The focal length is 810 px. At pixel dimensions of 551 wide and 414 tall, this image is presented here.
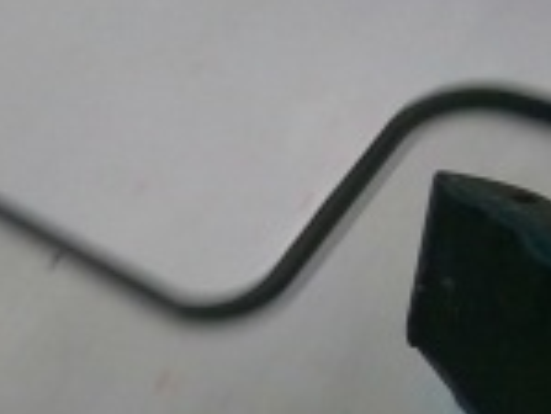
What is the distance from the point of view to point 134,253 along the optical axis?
0.179 m

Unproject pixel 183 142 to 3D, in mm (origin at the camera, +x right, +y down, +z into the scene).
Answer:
(-23, -16, 200)

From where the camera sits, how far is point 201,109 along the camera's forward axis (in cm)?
20.7

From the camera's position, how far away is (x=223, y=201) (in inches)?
7.34

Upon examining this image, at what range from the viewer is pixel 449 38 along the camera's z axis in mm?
210

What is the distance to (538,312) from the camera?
9.2cm

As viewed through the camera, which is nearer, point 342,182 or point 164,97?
point 342,182

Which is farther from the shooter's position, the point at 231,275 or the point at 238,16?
the point at 238,16

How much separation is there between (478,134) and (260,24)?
6.6 cm

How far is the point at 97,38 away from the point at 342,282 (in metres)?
0.109

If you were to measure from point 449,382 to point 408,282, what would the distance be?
6.3cm

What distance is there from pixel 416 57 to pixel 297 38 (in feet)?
0.101

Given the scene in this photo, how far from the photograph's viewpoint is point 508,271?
9.7 centimetres

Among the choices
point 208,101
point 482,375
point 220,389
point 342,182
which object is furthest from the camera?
point 208,101

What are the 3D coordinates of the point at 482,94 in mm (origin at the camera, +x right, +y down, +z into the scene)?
(45, -25, 197)

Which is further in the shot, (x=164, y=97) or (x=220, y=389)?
(x=164, y=97)

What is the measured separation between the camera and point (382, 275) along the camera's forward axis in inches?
6.80

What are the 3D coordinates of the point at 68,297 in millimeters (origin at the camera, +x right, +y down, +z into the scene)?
(-47, 21, 178)

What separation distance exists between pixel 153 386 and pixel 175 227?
39 millimetres

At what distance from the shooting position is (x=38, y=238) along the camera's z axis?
0.189 metres

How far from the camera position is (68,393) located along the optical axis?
0.531 ft

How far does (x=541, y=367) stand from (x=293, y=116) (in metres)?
0.118

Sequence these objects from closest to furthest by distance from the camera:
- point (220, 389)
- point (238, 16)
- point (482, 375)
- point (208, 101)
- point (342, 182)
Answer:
1. point (482, 375)
2. point (220, 389)
3. point (342, 182)
4. point (208, 101)
5. point (238, 16)
